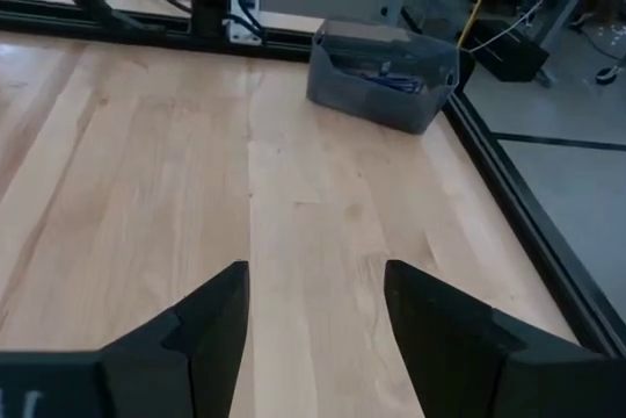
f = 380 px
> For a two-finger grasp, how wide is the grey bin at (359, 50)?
0.177 metres.
